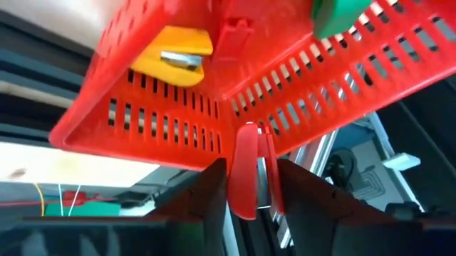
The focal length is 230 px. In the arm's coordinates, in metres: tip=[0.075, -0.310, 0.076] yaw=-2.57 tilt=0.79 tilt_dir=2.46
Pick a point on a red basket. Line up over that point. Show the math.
Red basket: pixel (288, 81)
Spot straight below the gripper: (211, 63)
Error right in the picture ≈ 0.047 m
Error up in the picture ≈ -0.012 m
Picture right, in the arm's axes = (cos(yaw), sin(yaw)) = (cos(-2.57), sin(-2.57)) = (-0.841, -0.541)
Picture up, in the arm's axes = (-sin(yaw), cos(yaw)) = (0.541, -0.841)
Move = error right × picture right + error up × picture up = 0.047 × (-0.841, -0.541) + (-0.012) × (0.541, -0.841) = (-0.046, -0.015) m
New position = tip + move = (0.075, -0.310) + (-0.046, -0.015) = (0.029, -0.325) m
Length of the move = √((-0.046)² + (-0.015)²) = 0.048 m
Lined up to begin with (within 0.02 m)? 0.048 ≥ 0.02, so no
